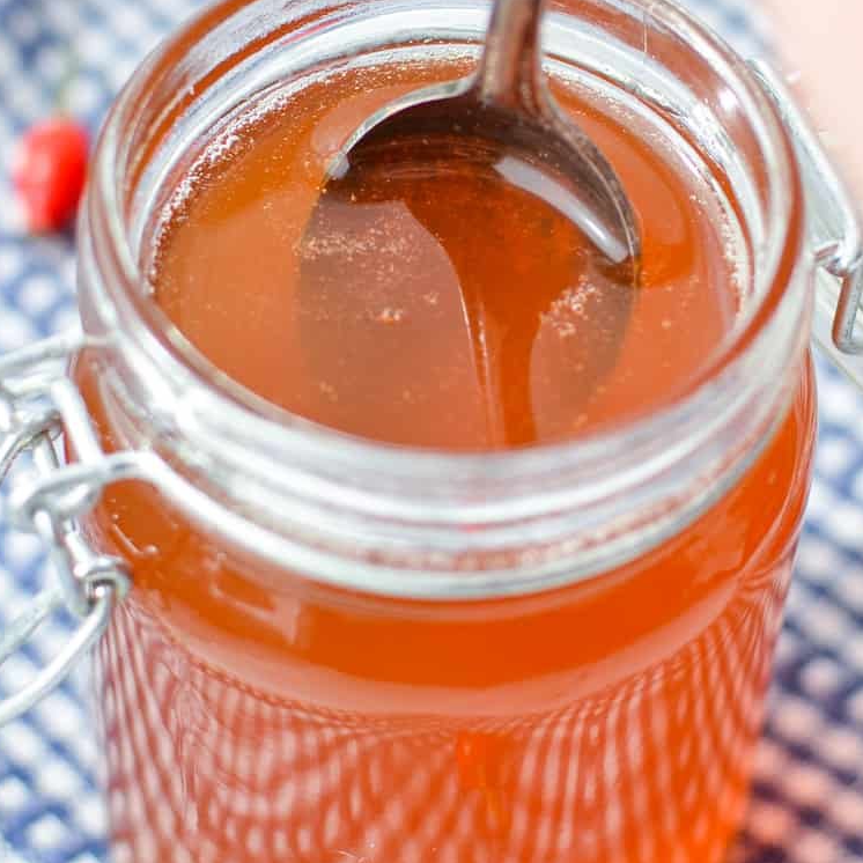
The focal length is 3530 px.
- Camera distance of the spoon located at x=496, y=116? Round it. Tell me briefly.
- That's 14 inches.
